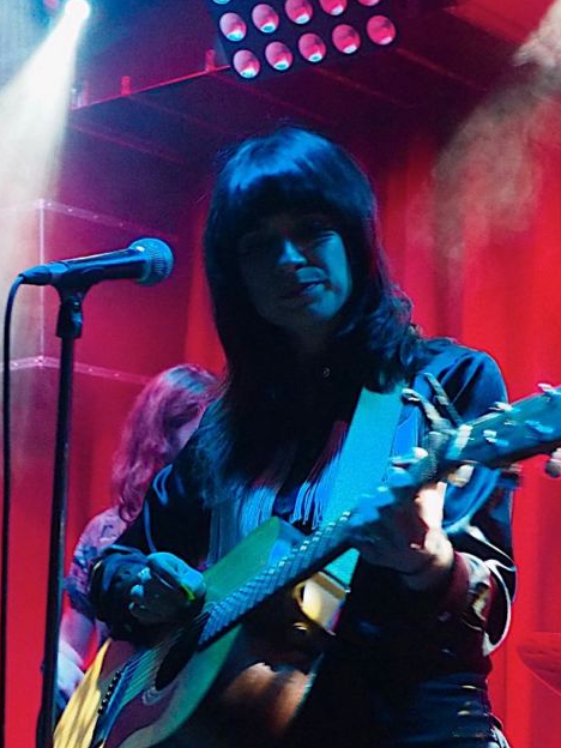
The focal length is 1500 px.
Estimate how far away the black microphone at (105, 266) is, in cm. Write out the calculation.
Edges: (17, 276), (174, 261)
True size across the line of sight ≈ 23.9 cm
Size in the image = sqrt((174 - 17)^2 + (276 - 261)^2) = 158 px
Depth = focal length * true size / size in the image = 1500 * 23.9 / 158 = 226.9 cm
